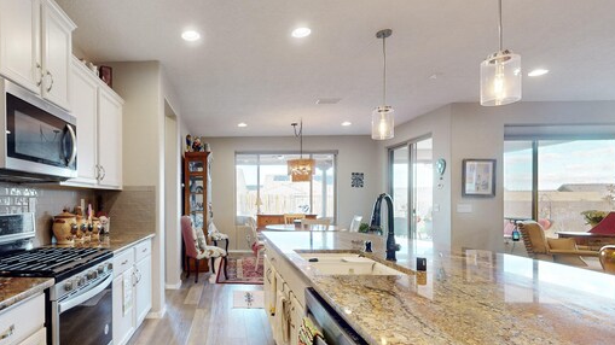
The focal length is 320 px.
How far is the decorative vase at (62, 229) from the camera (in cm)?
239.5
